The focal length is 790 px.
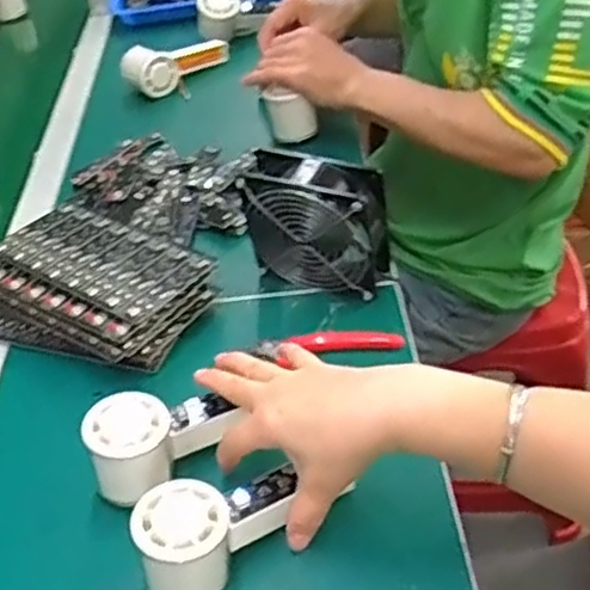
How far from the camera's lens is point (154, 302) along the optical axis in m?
0.638

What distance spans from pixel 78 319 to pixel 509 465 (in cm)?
35.9

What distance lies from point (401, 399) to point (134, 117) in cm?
71.0

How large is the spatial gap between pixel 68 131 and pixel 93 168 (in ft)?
0.437

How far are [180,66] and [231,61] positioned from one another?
0.317 feet

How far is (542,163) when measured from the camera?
0.773 m

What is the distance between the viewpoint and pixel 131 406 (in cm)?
53.7

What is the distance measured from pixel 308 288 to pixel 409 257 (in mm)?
297

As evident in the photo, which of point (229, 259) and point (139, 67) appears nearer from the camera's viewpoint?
point (229, 259)

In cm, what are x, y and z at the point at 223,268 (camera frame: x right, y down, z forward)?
(-6.7, -2.5, 74.4)

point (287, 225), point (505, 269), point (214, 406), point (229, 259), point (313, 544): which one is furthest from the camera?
point (505, 269)

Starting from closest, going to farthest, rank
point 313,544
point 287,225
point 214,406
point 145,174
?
point 313,544 < point 214,406 < point 287,225 < point 145,174

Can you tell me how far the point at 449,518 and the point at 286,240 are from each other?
0.273 metres

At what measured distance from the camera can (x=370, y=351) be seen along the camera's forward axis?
653 mm

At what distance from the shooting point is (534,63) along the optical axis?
73.4 centimetres

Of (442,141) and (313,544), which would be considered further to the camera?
(442,141)

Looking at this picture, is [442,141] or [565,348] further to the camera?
[565,348]

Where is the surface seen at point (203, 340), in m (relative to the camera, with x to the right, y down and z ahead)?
(-0.080, 0.040, 0.692)

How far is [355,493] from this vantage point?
53.6 centimetres

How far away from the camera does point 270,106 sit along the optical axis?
90.5 cm

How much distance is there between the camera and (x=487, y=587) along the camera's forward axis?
1.181m

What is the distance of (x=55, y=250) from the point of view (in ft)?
2.304

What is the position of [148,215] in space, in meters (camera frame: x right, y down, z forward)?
(-0.146, -0.079, 0.784)
